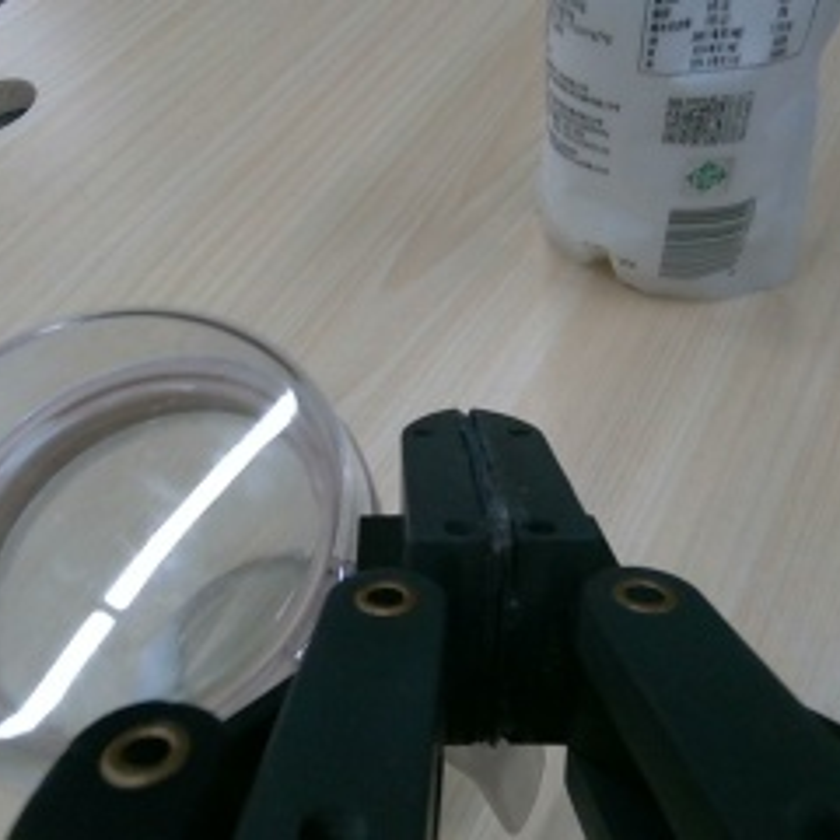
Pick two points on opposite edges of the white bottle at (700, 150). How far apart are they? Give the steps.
Actual size ~ 7.5 cm
Edges: (544, 150), (813, 150)
Apparent size = 813 - 544 = 269 px
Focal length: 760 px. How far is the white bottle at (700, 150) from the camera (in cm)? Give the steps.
Depth = focal length * actual size / apparent size = 760 * 7.5 / 269 = 21.2 cm
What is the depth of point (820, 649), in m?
0.190
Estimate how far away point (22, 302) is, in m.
0.299
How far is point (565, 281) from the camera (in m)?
0.270
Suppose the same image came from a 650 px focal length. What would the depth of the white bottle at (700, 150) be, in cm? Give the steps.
Depth = focal length * actual size / apparent size = 650 * 7.5 / 269 = 18.1 cm
